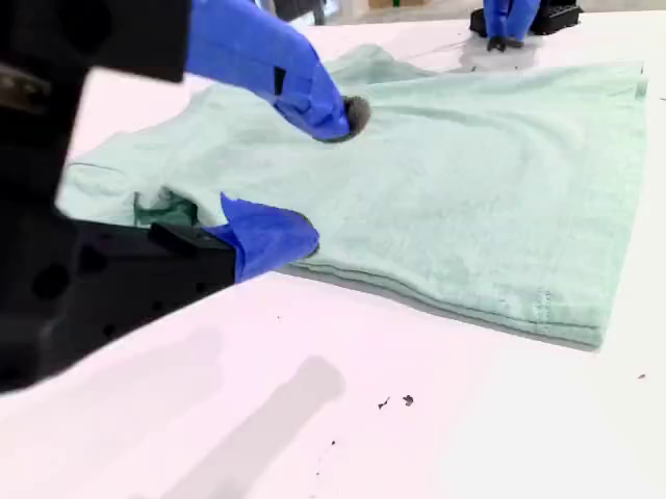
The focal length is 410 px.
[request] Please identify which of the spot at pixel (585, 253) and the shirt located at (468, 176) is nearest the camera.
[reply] the spot at pixel (585, 253)
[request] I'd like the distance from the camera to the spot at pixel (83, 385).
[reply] 24 centimeters
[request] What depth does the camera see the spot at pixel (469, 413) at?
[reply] 19 centimeters
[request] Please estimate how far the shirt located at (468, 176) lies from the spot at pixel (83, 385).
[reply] 29 centimeters
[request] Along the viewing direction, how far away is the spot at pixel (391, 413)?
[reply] 19 centimeters
